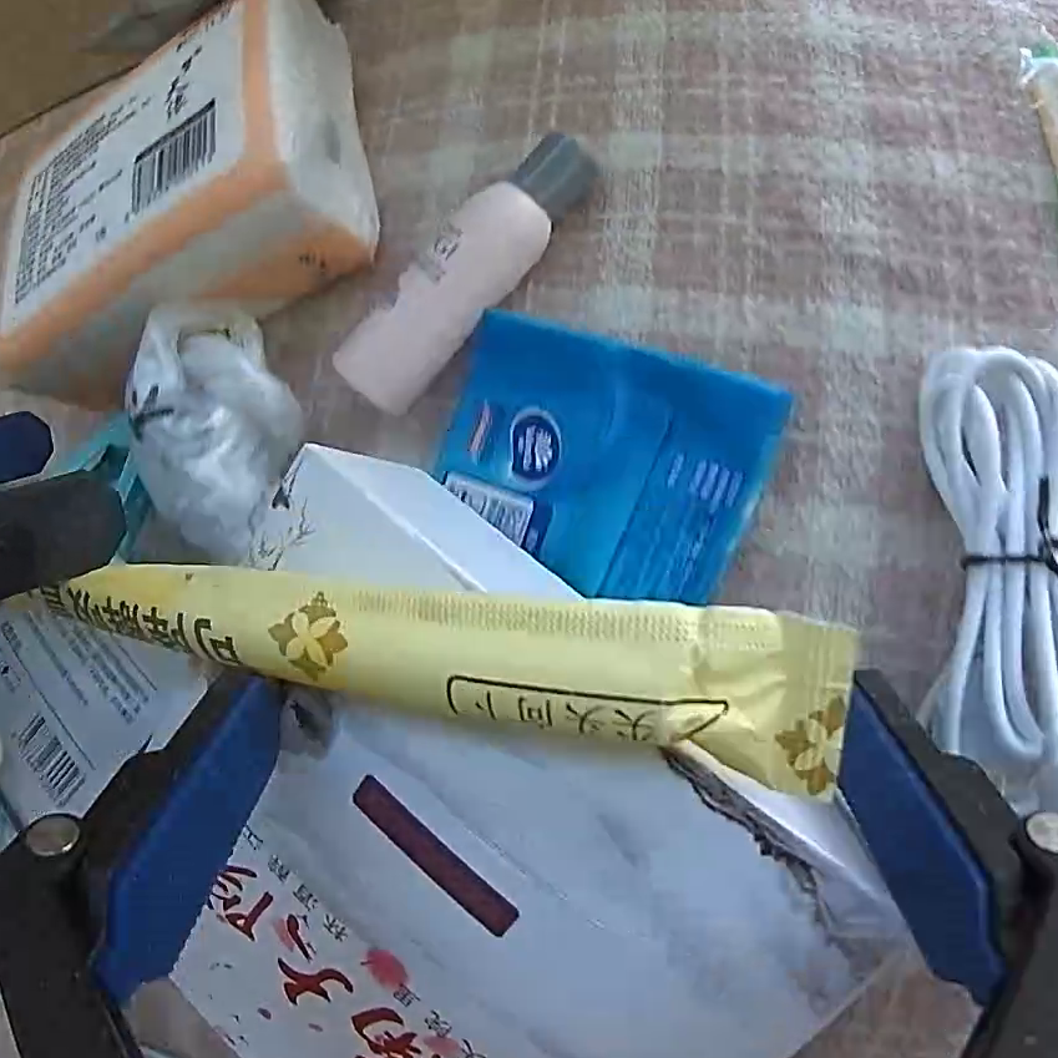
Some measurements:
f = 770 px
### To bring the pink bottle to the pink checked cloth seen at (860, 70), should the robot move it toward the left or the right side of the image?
Right

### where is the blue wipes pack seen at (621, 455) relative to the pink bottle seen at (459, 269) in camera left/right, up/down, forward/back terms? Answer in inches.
Right by 1.5 inches; down by 1.9 inches; back by 0.8 inches

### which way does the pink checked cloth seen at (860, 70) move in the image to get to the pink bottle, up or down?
Down

